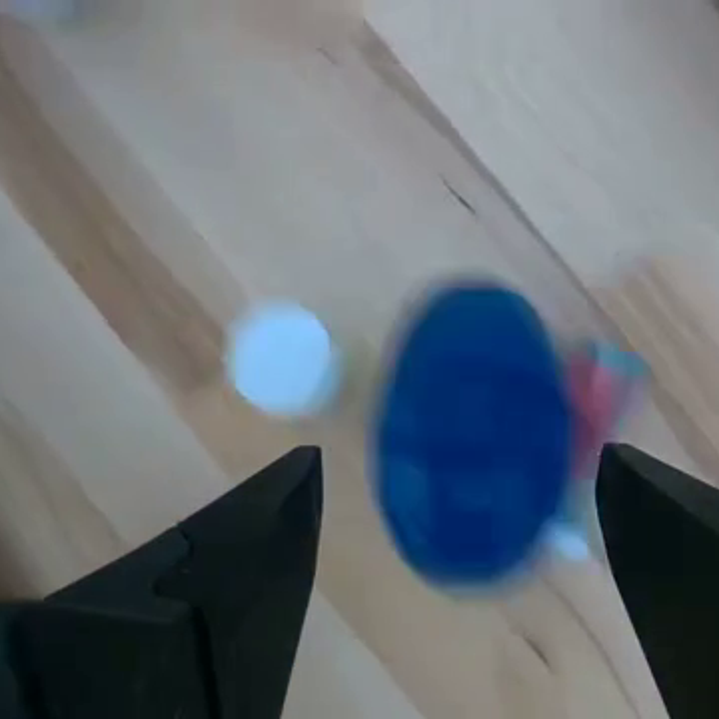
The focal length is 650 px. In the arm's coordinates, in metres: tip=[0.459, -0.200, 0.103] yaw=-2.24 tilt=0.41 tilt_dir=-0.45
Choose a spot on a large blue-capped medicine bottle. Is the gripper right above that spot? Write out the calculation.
Large blue-capped medicine bottle: at (476, 436)
Going straight down, the gripper lands at: (465, 466)
Error right in the image: about 0.003 m
Error up in the image: about 0.005 m
Image right, in the arm's axes = (cos(yaw), sin(yaw)) = (cos(-2.24), sin(-2.24)) = (-0.620, -0.784)
Image up, in the arm's axes = (-sin(yaw), cos(yaw)) = (0.784, -0.620)
Move = error right * image right + error up * image up = 0.003 * (-0.620, -0.784) + 0.005 * (0.784, -0.620) = (0.002, -0.005) m
New position = tip + move = (0.459, -0.200) + (0.002, -0.005) = (0.461, -0.205) m
Distance to move = sqrt(0.002^2 + (-0.005)^2) = 0.005 m
Lined up (within 0.02 m)? 0.005 < 0.02, so yes
